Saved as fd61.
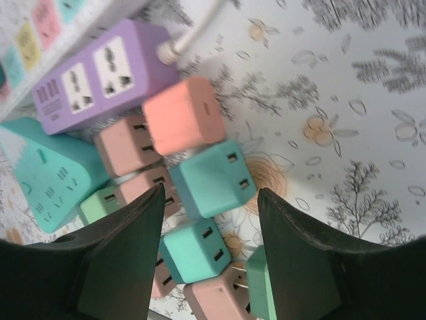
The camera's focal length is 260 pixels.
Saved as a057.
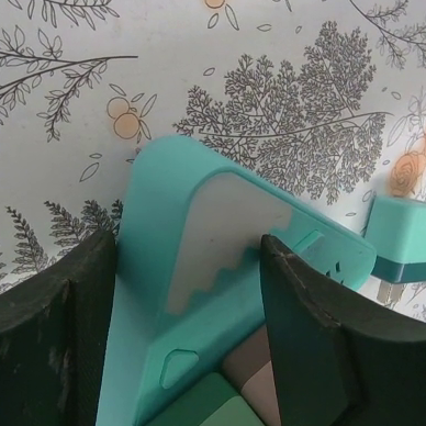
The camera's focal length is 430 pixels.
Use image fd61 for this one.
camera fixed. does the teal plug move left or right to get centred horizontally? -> right
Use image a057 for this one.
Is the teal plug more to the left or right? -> right
